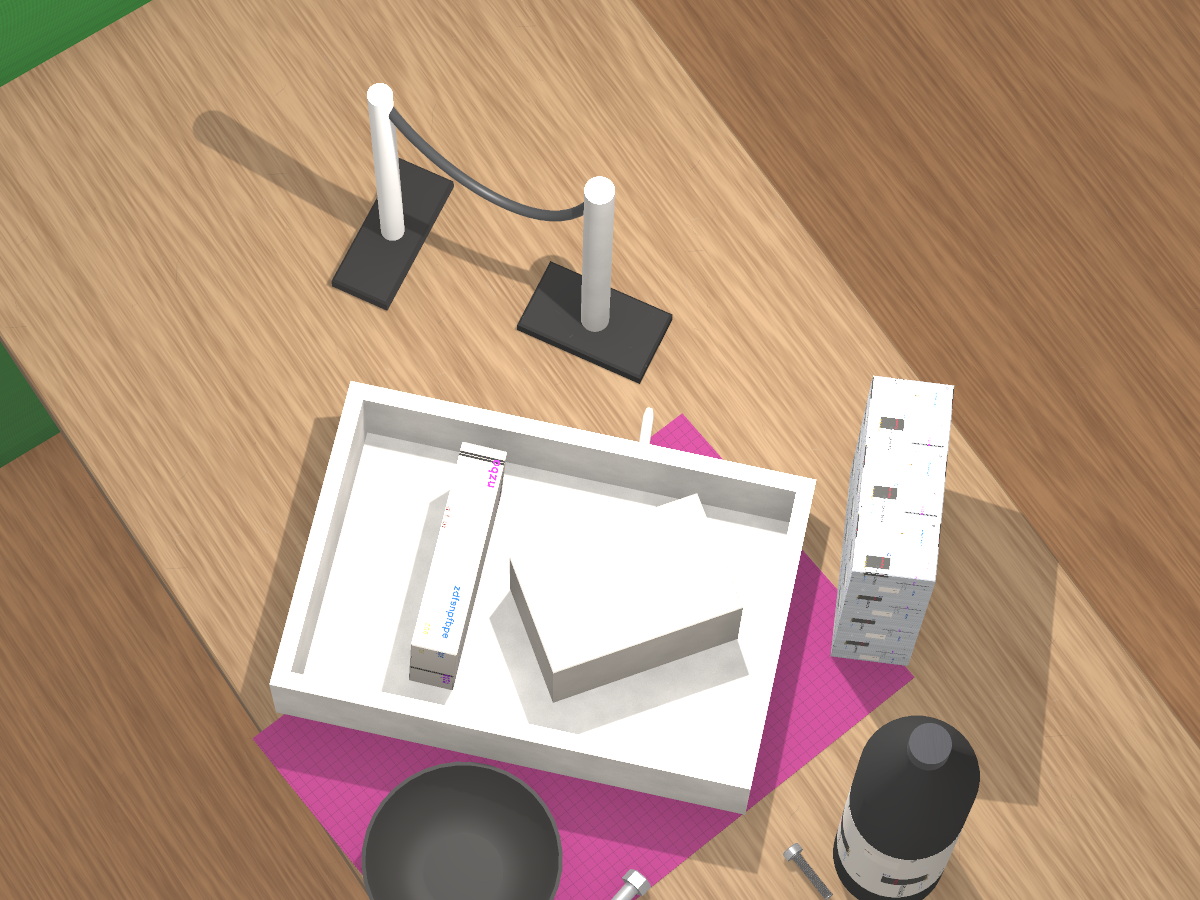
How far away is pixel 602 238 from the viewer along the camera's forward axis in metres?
2.683

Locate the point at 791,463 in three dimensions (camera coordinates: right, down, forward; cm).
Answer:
(15.6, 1.1, 283.2)

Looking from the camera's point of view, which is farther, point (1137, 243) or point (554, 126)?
point (1137, 243)

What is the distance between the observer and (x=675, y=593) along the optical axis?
270.3cm

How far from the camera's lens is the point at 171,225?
2.900 metres

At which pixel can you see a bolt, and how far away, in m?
(806, 869), 2.700 m

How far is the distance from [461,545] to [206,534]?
236 millimetres

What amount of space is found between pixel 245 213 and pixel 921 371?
39.06 inches

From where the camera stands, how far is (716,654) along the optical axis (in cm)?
276.9

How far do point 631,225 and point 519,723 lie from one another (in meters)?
0.472

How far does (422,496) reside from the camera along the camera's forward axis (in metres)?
2.814

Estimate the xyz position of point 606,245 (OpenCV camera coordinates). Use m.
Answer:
(0.005, -0.159, 2.699)

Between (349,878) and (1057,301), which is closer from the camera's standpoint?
(349,878)

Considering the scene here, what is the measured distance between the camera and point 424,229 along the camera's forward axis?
288.6 centimetres

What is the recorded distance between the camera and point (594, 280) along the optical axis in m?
2.758

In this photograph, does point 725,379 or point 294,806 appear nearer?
point 725,379

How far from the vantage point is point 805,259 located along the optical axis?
114.09 inches

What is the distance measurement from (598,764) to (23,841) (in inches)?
38.45
